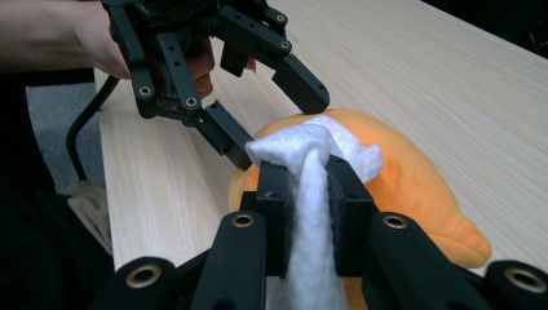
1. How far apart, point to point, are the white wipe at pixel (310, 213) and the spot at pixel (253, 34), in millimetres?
133
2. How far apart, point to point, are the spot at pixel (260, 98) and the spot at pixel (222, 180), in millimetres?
124
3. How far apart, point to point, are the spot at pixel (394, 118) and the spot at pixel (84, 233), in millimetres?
363
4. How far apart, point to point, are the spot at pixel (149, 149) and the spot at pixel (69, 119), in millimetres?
1298
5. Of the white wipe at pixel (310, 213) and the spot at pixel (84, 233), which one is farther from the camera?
spot at pixel (84, 233)
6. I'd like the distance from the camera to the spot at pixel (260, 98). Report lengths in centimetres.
33.3
